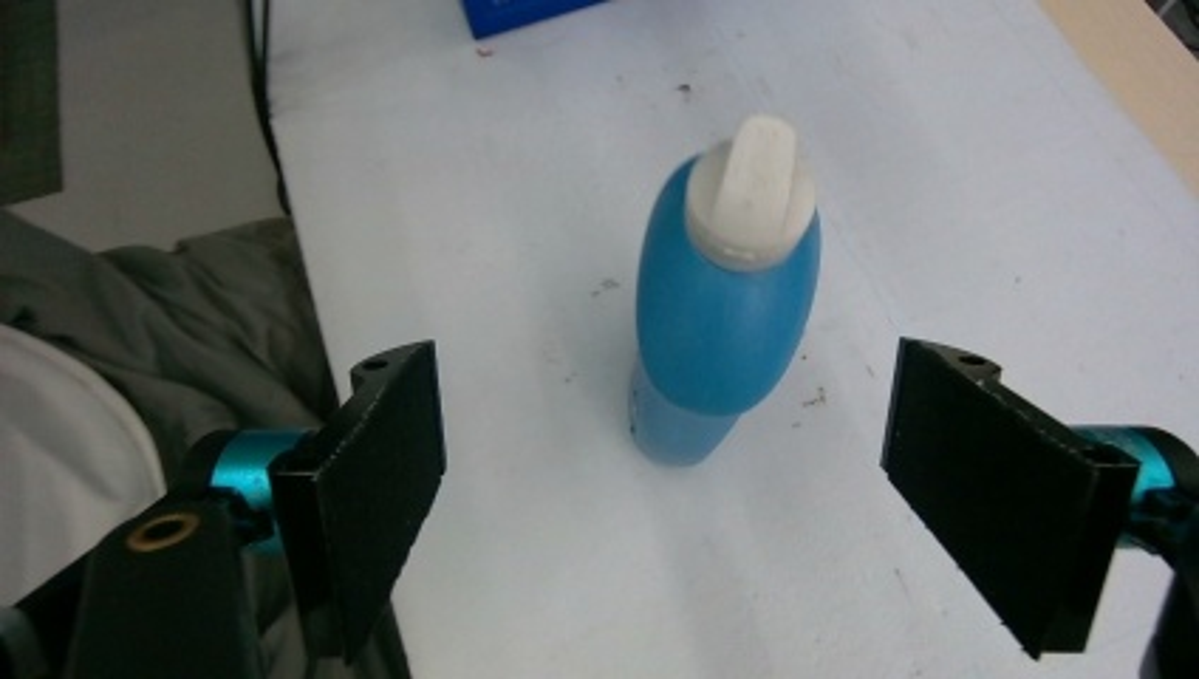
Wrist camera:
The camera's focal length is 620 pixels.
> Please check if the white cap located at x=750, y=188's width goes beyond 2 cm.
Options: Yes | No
Yes
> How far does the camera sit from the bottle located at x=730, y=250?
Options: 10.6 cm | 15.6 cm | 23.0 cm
15.6 cm
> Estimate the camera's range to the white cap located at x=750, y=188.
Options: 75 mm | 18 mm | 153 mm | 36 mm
153 mm
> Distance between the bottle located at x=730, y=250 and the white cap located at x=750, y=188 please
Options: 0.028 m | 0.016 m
0.016 m
